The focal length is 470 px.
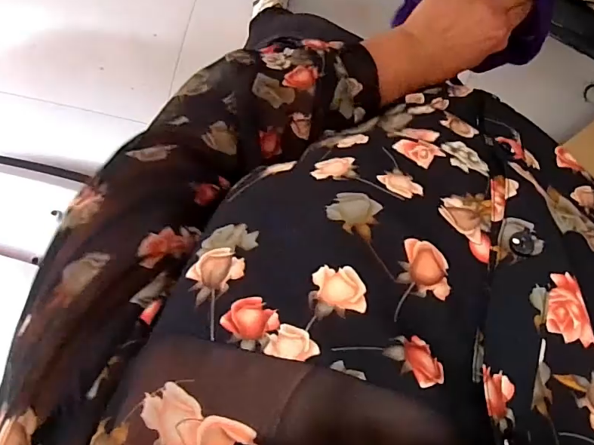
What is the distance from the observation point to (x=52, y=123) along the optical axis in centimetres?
139.9

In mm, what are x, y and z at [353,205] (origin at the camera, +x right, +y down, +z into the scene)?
(22, -7, 186)

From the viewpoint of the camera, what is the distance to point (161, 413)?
0.135 metres

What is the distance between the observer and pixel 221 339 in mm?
153

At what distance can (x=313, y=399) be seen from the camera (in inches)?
5.66

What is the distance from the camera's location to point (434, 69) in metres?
0.375

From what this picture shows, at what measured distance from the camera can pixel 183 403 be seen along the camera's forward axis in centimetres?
13.9

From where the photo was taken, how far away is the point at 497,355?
6.41 inches

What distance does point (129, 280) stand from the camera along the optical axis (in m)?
0.184

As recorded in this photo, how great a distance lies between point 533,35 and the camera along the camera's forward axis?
375 mm
